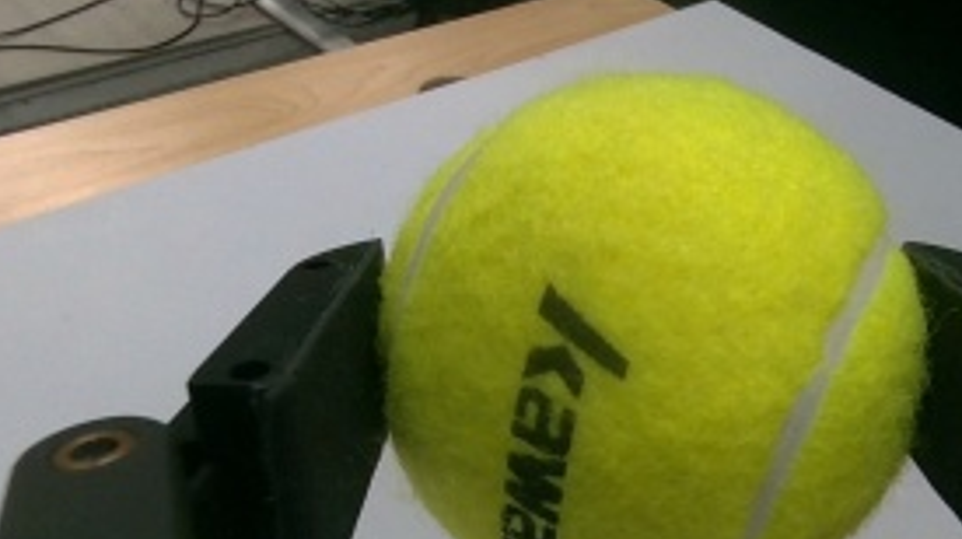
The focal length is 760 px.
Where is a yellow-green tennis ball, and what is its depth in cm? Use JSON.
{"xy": [655, 323], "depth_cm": 7.6}
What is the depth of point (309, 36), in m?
1.80
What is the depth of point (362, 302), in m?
0.10
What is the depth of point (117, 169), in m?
0.38
